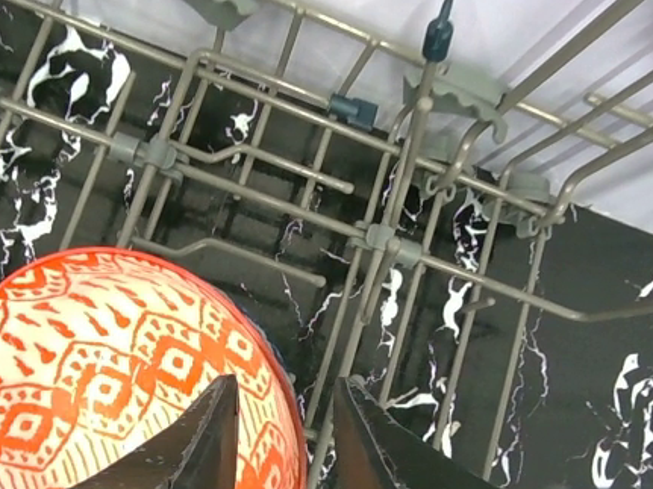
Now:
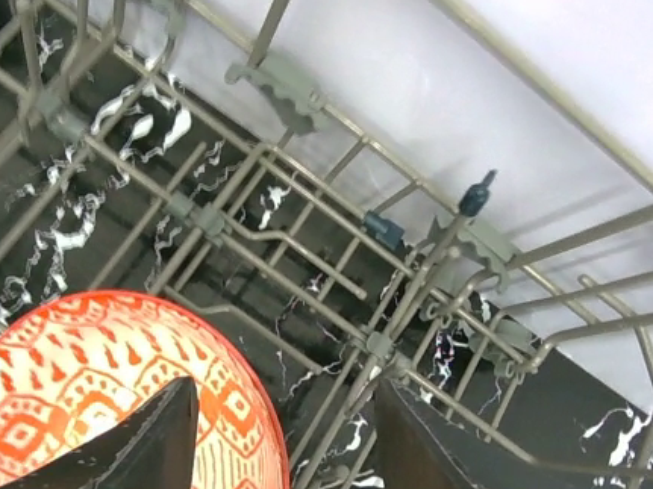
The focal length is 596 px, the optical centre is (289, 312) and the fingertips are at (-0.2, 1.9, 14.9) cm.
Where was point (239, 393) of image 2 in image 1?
[237, 332]
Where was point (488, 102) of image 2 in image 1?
out of view
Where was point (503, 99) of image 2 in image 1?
out of view
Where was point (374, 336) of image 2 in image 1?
[373, 229]
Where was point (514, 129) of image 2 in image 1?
out of view
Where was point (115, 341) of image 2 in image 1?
[95, 306]
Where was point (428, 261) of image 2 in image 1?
[410, 130]
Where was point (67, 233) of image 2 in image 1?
[31, 224]
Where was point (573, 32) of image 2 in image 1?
out of view
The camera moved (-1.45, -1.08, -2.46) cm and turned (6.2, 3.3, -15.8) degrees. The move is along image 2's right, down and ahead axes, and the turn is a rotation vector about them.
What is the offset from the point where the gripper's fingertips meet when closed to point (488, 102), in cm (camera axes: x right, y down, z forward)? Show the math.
Match in image 1: out of view, so can't triangulate
Depth by eye ≈ 22.3 cm
Right of the camera = (x - centre x) * depth / focal length = (488 - 289) * 22.3 / 596 = 7.4 cm
Down from the camera = (y - centre y) * depth / focal length = (102 - 312) * 22.3 / 596 = -7.9 cm
Offset = (right, down, depth) - fingertips = (7.4, -7.9, 22.3) - (-0.2, 1.9, 14.9) = (7.6, -9.8, 7.4) cm
Between the fingers? no
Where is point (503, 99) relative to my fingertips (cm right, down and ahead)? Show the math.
Match in image 1: out of view, so can't triangulate
Depth by eye ≈ 21.8 cm
Right of the camera = (x - centre x) * depth / focal length = (503 - 289) * 21.8 / 596 = 7.8 cm
Down from the camera = (y - centre y) * depth / focal length = (99 - 312) * 21.8 / 596 = -7.8 cm
Offset = (right, down, depth) - fingertips = (7.8, -7.8, 21.8) - (-0.2, 1.9, 14.9) = (8.0, -9.7, 6.9) cm
Between the fingers? no
